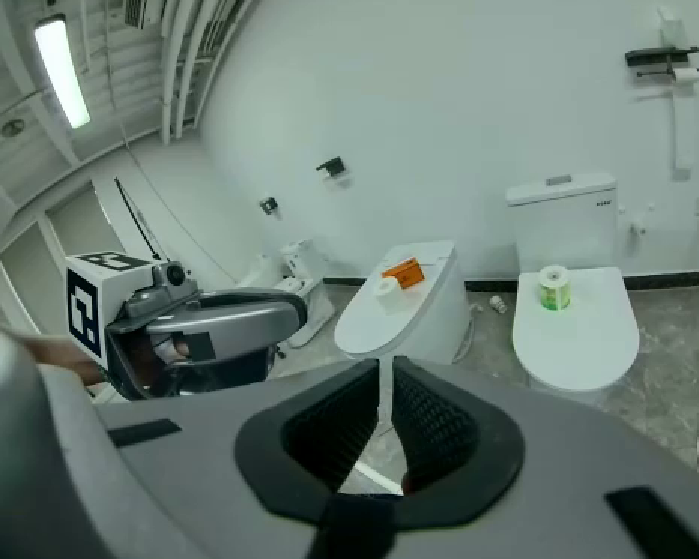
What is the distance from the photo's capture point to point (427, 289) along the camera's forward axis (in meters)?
0.860

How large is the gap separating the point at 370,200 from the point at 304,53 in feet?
3.524

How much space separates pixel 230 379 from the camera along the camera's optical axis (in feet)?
0.539

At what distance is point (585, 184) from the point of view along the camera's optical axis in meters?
0.420

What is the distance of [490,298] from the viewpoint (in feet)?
4.031

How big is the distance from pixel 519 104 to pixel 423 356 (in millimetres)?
1127

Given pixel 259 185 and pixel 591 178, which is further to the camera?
pixel 259 185

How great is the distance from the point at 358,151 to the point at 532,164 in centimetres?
98.6

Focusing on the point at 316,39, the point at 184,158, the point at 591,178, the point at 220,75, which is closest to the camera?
the point at 591,178

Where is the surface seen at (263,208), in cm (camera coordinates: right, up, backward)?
(-93.0, 73.7, -231.5)

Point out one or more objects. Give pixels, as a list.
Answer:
- small white toilet paper roll (684,75)
- holder (654,57)

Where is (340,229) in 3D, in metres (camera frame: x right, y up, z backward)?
(-0.080, 0.415, -1.860)

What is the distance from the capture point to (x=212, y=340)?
13.6 cm

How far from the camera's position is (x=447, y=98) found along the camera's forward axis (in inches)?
30.27

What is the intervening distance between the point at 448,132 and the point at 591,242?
78.6 cm

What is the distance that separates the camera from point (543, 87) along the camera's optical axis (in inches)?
19.29

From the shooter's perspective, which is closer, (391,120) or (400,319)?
(400,319)

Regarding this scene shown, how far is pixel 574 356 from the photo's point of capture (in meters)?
0.405
